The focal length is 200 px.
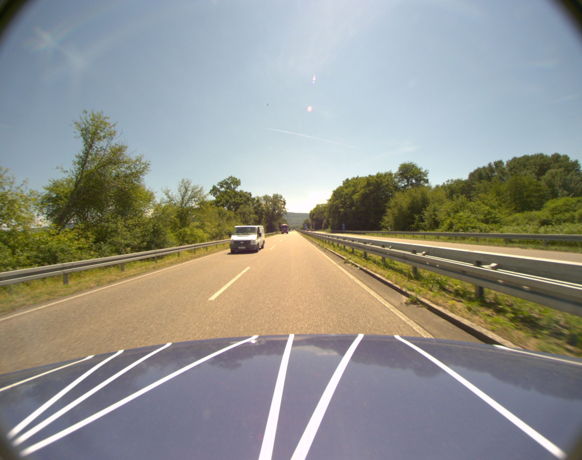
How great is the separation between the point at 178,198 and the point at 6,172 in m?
16.7

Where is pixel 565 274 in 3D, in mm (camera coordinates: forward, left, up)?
(6207, -8311, -1273)

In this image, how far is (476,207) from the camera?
70.5ft

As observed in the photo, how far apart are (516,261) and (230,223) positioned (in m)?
35.1

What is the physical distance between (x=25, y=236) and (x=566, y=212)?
72.3 meters

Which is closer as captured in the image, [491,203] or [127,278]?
[127,278]

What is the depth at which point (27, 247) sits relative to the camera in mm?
8403

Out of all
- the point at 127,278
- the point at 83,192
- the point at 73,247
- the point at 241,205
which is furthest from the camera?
the point at 241,205

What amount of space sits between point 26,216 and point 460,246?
2461 cm

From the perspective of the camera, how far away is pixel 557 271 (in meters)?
6.46

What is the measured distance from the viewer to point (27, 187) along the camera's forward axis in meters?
8.29

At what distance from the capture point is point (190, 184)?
23.8 meters

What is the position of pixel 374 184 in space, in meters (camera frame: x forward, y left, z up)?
(47.80, -19.16, 11.08)

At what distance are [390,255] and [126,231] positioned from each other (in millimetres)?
15427

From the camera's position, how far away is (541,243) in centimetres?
1252

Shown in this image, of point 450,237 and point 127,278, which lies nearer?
point 127,278

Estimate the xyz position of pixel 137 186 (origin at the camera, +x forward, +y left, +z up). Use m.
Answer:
(15.94, 12.07, 3.56)

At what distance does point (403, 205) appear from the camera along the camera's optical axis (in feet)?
108

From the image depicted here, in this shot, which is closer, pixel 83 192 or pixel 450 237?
pixel 83 192

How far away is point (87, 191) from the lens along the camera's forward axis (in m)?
12.7

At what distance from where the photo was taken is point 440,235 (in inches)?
734

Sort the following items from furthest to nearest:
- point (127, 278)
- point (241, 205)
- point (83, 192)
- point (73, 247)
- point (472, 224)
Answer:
point (241, 205)
point (472, 224)
point (83, 192)
point (73, 247)
point (127, 278)

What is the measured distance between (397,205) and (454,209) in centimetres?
1330
